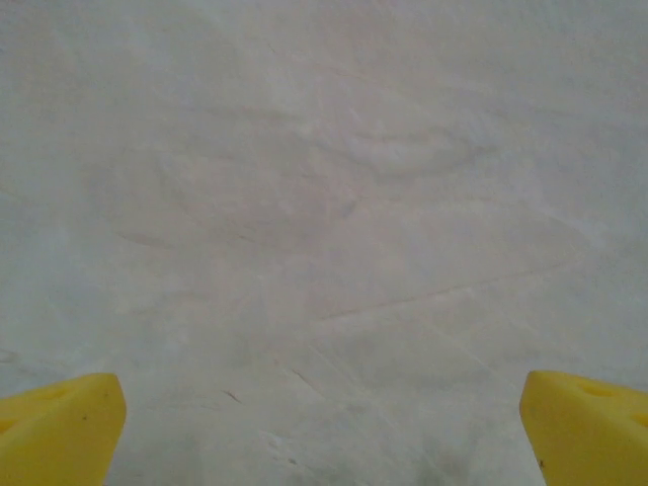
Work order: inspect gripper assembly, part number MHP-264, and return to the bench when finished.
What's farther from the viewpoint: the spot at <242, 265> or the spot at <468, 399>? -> the spot at <242, 265>
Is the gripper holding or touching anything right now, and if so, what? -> The gripper doesn't appear to be holding anything, as there is only empty space between its fingers.
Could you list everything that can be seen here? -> I can see a pale, marble-like surface with faint veins and the gripper's two yellow fingers at the bottom corners.
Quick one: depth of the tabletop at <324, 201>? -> 0.176 meters
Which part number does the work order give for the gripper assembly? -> The work order gives the part number as MHP-264.
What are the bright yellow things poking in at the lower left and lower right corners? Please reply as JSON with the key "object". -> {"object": "gripper fingers"}
